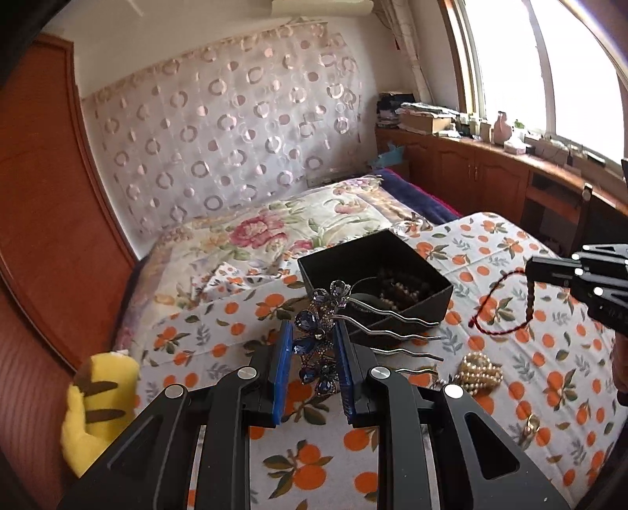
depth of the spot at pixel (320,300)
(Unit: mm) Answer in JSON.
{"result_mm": 131}
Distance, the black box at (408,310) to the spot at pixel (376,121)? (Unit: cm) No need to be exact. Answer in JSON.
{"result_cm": 229}
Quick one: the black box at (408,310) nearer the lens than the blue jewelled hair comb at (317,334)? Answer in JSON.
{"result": false}
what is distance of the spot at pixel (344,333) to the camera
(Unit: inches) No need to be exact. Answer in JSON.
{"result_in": 4}
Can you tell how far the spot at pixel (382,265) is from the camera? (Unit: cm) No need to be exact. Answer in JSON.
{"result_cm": 32}
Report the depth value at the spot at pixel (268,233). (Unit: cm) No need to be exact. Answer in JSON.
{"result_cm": 107}
